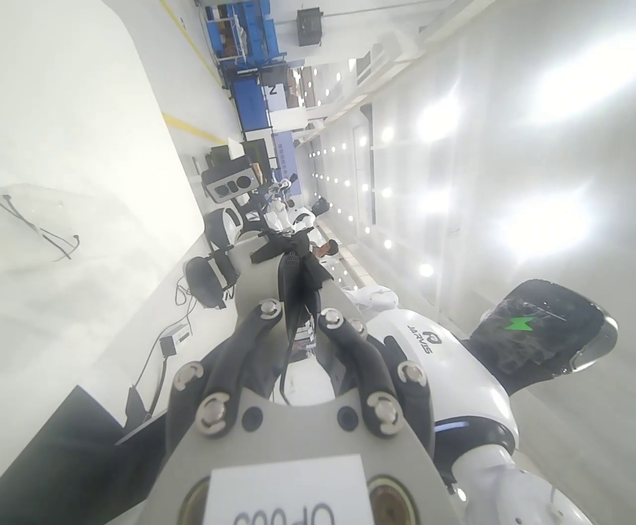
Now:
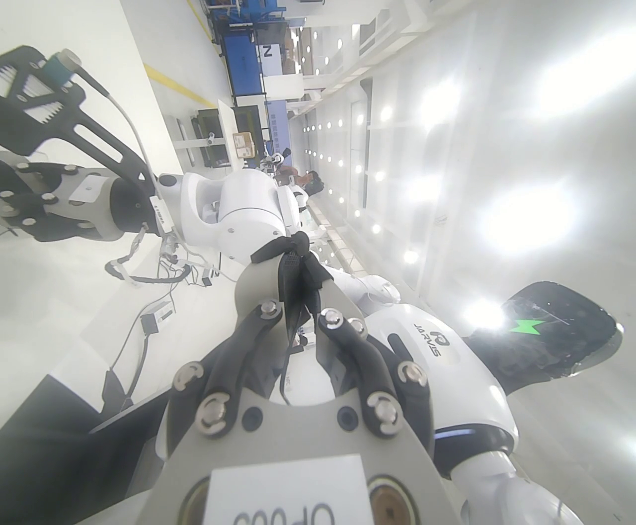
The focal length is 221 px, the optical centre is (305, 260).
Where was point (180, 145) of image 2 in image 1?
[195, 179]
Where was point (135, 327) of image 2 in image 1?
[155, 349]
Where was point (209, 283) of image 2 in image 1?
[224, 305]
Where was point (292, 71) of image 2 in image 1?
[296, 105]
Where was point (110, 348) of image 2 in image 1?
[132, 369]
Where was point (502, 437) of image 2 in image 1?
[500, 433]
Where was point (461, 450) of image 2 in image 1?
[460, 444]
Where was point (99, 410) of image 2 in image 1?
[123, 425]
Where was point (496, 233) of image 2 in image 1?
[513, 240]
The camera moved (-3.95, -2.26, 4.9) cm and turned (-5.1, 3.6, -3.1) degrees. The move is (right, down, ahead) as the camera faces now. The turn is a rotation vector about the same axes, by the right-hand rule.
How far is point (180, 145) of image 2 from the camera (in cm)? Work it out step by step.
In image 1: (195, 179)
Lens distortion: small
Corrected for the turn = (195, 179) rotated by (5.1, -3.6, 3.1) degrees = (178, 146)
Disparity in x = 178 - 180 = -2 px, too small to triangulate
Estimated depth: about 203.0 cm
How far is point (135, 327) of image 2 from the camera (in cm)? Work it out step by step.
In image 1: (155, 349)
Lens distortion: small
Corrected for the turn = (155, 349) rotated by (5.1, -3.6, 3.1) degrees = (135, 322)
Disparity in y = 322 - 327 = -5 px, too small to triangulate
Estimated depth: about 131.7 cm
